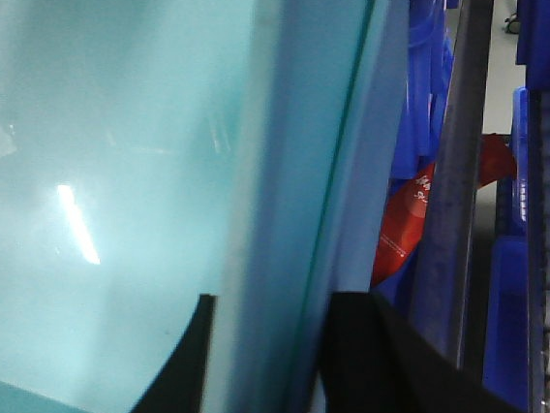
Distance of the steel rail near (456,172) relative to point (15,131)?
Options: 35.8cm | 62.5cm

35.8cm

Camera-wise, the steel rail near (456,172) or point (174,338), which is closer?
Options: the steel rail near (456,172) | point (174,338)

point (174,338)

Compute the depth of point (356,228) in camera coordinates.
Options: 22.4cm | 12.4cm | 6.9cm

12.4cm

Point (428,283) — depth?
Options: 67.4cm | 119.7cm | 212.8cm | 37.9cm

37.9cm

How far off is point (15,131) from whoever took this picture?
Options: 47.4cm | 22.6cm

22.6cm

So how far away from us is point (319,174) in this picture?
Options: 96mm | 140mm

96mm

